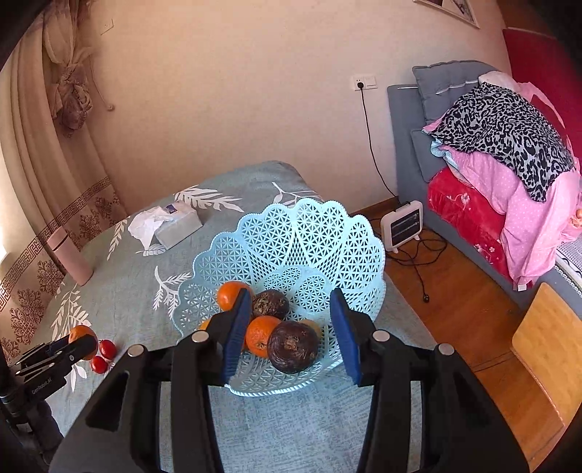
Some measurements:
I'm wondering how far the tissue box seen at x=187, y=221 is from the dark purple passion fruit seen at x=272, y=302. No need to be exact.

287 mm.

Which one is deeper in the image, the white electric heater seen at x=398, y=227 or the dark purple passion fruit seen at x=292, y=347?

The white electric heater.

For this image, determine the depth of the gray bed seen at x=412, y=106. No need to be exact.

1058 mm.

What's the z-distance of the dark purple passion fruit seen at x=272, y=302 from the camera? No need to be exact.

212 mm.

